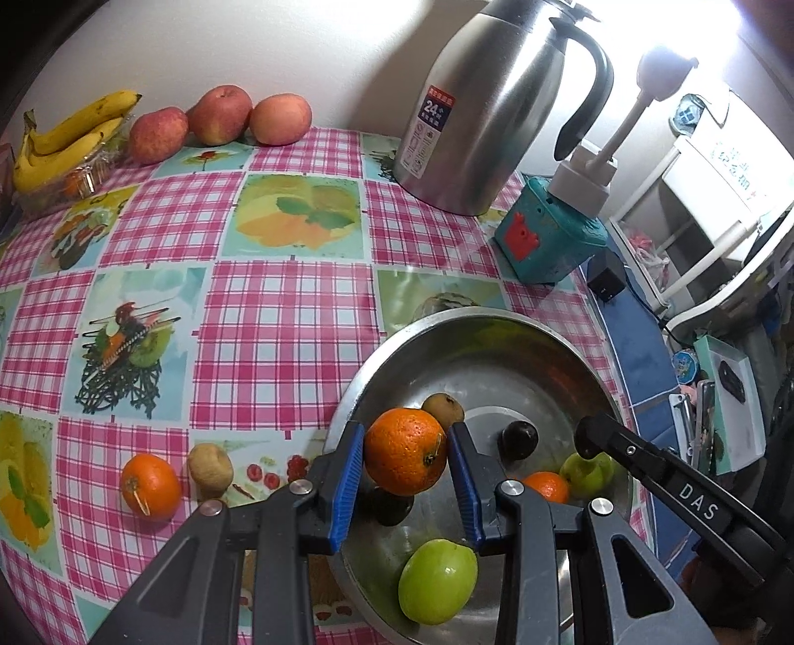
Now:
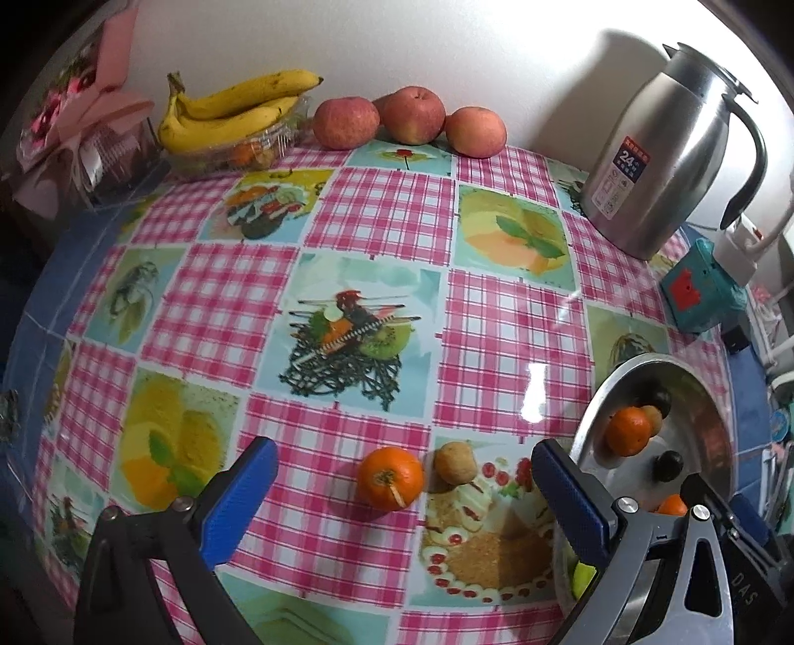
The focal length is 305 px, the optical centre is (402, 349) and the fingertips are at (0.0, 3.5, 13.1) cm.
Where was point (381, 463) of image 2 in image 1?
[131, 470]
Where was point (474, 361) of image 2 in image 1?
[230, 353]
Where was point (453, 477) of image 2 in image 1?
[201, 482]
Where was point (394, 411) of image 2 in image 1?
[156, 417]
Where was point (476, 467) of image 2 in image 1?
[227, 470]
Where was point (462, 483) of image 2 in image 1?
[219, 487]
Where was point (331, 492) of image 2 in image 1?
[119, 506]
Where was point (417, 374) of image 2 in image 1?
[175, 376]
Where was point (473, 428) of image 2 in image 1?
[230, 427]
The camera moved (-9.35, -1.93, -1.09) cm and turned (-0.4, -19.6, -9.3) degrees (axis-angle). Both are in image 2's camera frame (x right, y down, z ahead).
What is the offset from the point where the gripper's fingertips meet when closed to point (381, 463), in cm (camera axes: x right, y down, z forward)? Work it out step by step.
Same point in image 1: (131, 470)
Lens distortion: too large to triangulate
Estimated depth ≈ 15.0 cm
Right of the camera ≈ -1.0 cm
Down from the camera ≈ 5.9 cm
From the fingertips = (right, down, depth) - fingertips = (-1.0, 5.9, 15.0) - (0.0, 3.5, 13.1) = (-1.0, 2.4, 1.9) cm
Would the fingertips close on that exact spot? no
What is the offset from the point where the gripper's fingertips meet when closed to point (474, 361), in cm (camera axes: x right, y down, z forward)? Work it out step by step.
Same point in image 1: (230, 353)
Lens distortion: too large to triangulate
Estimated depth ≈ 20.6 cm
Right of the camera = (x - centre x) * depth / focal length = (474 - 402) * 20.6 / 305 = 4.9 cm
Down from the camera = (y - centre y) * depth / focal length = (361 - 349) * 20.6 / 305 = 0.8 cm
From the fingertips = (right, down, depth) - fingertips = (4.9, 0.8, 20.6) - (0.0, 3.5, 13.1) = (4.9, -2.7, 7.5) cm
Would the fingertips close on that exact spot? no
